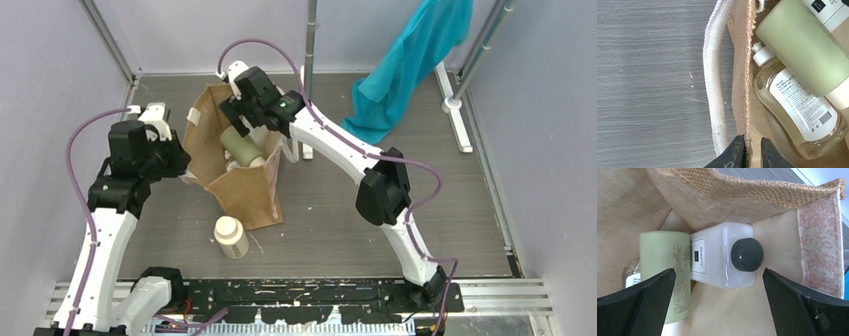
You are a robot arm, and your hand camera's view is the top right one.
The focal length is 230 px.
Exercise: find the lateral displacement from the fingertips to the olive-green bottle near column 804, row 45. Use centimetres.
Best guess: 5.8cm right.
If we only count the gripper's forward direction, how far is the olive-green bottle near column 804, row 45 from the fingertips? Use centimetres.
Close to 15.1cm.
